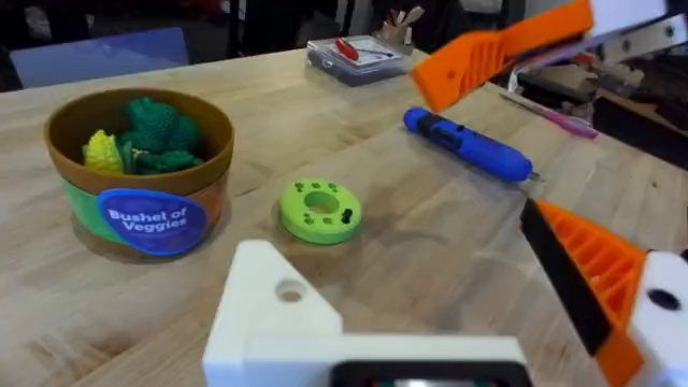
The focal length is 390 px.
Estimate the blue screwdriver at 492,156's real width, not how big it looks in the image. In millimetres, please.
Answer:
About 44 mm, judging by the image.
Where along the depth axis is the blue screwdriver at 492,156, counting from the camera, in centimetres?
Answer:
Depth: 56.5 cm.
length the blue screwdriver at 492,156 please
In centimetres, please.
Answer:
I'd put the blue screwdriver at 492,156 at 23.0 cm.
